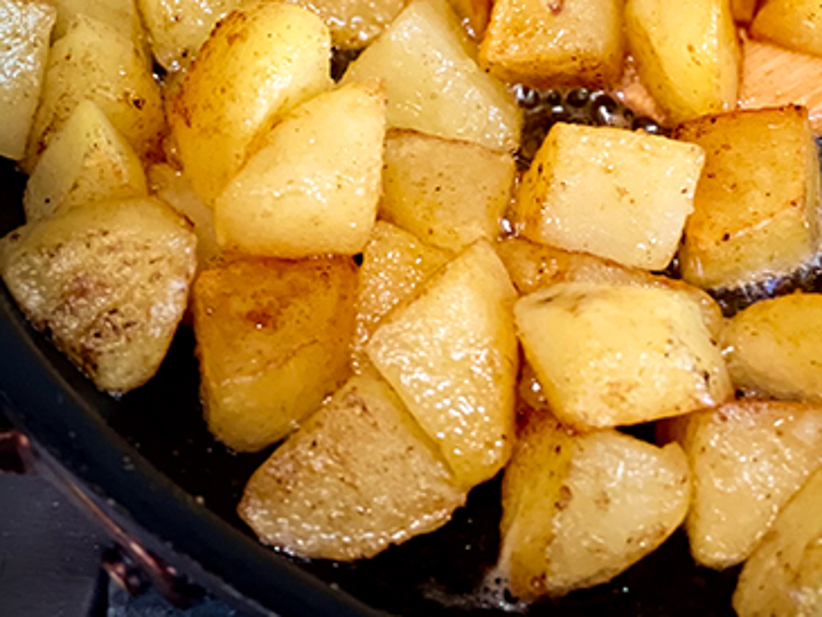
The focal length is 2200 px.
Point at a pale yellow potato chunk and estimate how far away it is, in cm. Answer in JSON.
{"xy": [458, 363], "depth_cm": 24.3}
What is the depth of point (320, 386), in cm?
24.7
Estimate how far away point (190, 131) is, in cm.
25.9
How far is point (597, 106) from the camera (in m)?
0.28
